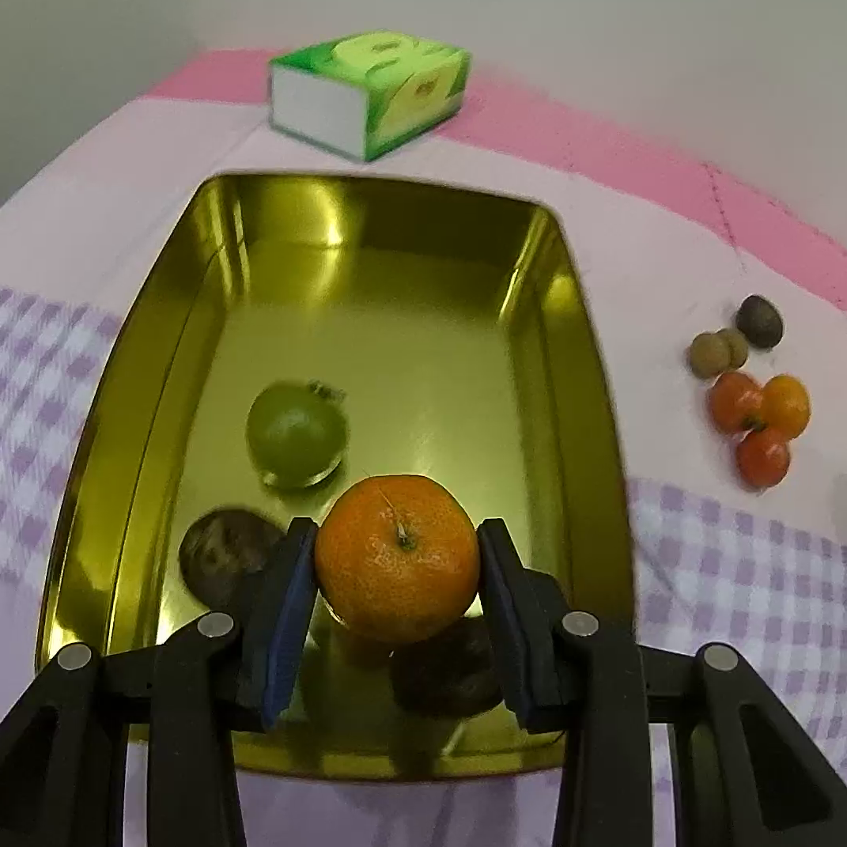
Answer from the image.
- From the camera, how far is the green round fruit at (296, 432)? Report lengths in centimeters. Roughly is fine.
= 16
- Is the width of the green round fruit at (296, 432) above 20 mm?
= Yep.
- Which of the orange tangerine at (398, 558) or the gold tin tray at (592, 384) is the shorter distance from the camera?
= orange tangerine
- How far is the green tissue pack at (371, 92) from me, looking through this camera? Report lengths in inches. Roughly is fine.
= 10
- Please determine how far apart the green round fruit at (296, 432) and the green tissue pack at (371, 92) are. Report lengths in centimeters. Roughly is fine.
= 23
